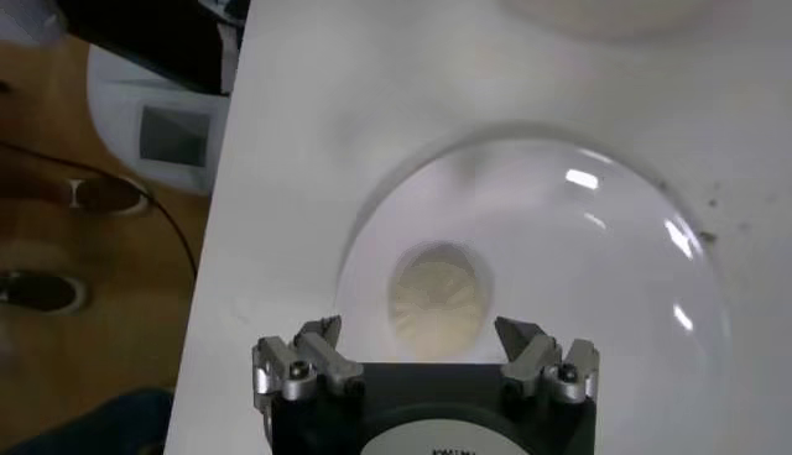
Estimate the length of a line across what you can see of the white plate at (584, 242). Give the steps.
True size ≈ 31.3 cm
Edges: (372, 216), (729, 354)
Apparent size = √((729 - 372)² + (354 - 216)²) = 383 px
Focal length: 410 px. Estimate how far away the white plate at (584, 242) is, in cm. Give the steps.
Depth = focal length · true size / apparent size = 410 · 31.3 / 383 = 33.5 cm
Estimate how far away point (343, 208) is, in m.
0.37
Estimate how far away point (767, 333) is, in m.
0.34
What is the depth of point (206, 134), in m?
0.92
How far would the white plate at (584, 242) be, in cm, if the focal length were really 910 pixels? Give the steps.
Depth = focal length · true size / apparent size = 910 · 31.3 / 383 = 74.4 cm
